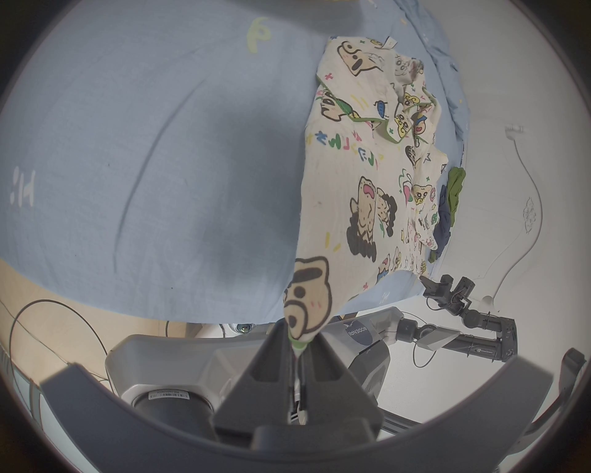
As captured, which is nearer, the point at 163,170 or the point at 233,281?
the point at 163,170

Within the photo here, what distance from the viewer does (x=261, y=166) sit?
0.120m

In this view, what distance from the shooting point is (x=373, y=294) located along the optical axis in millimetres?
315

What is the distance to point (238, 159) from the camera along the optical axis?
0.109 m

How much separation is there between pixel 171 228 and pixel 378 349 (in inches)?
15.41

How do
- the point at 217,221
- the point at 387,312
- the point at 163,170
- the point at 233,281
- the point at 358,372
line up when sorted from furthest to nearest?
the point at 387,312 > the point at 358,372 > the point at 233,281 > the point at 217,221 > the point at 163,170

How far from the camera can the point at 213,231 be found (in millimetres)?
114

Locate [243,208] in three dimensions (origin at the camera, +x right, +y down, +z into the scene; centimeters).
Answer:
(-4.0, -2.3, 12.2)

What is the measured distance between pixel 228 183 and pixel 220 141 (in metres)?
0.032

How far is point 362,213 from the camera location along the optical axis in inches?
3.97

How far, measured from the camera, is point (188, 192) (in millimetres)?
97

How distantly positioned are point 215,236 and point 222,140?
7.1 centimetres

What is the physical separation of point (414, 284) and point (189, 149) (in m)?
0.799

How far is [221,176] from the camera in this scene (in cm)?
10.6

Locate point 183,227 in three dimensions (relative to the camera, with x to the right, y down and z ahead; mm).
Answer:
(-80, -7, 101)

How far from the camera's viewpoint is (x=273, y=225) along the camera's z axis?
5.54 inches

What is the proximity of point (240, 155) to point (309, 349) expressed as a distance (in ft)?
0.423

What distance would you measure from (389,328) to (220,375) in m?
0.538

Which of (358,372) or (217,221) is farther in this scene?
(358,372)

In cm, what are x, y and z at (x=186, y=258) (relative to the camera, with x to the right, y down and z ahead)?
(-8.3, 1.7, 10.7)

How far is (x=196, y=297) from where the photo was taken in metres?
0.119

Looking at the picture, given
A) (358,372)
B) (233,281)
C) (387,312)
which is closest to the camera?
(233,281)

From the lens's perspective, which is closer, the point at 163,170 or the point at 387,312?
the point at 163,170
